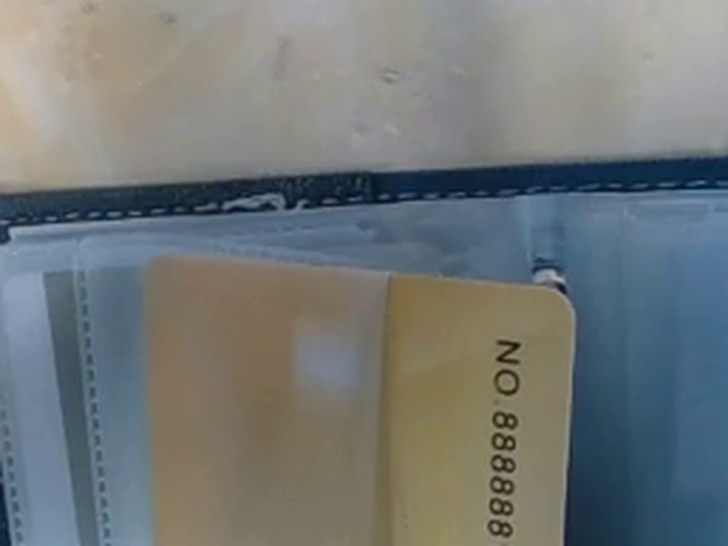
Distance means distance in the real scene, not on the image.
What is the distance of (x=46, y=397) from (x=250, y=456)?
0.101ft

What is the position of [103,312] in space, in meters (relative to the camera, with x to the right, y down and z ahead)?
(-0.032, 0.005, 0.150)

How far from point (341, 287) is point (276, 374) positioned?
1.3 cm

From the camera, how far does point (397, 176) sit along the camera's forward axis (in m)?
0.150

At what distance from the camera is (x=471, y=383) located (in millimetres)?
125

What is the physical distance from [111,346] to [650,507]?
2.62 inches

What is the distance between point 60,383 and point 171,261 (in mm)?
24

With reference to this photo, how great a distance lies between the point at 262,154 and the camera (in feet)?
0.502

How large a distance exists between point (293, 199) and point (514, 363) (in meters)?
0.042

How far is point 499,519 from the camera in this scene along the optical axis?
0.125m

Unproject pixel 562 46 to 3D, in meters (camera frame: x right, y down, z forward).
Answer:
(0.022, -0.025, 0.144)

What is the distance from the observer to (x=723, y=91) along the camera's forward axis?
142mm

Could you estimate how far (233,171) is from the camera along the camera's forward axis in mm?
154

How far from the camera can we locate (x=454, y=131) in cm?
14.8

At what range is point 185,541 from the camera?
0.147 m

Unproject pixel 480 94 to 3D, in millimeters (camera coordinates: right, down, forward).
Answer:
(13, -20, 147)

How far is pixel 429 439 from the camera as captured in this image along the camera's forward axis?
128mm

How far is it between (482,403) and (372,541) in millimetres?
21
